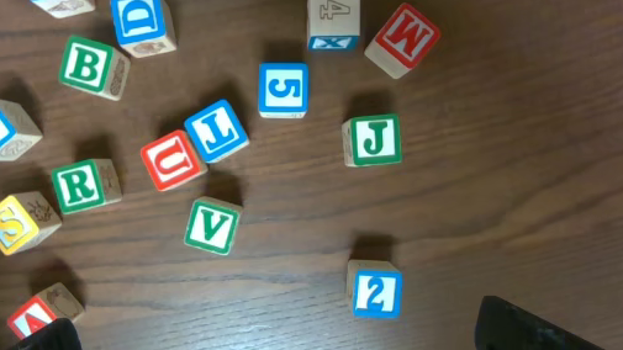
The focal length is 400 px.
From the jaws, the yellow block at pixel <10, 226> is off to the left as seen in the photo.
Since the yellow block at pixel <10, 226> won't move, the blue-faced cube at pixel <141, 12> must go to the left in the image to meet it.
